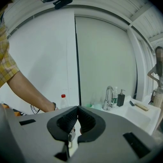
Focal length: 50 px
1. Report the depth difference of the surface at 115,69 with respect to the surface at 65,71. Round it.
~32 centimeters
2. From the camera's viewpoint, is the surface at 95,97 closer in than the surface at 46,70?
nope
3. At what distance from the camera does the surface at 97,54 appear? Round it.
~70 centimeters
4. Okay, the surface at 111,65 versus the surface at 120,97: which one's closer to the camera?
the surface at 120,97
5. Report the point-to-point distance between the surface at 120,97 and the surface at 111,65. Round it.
~55 centimeters
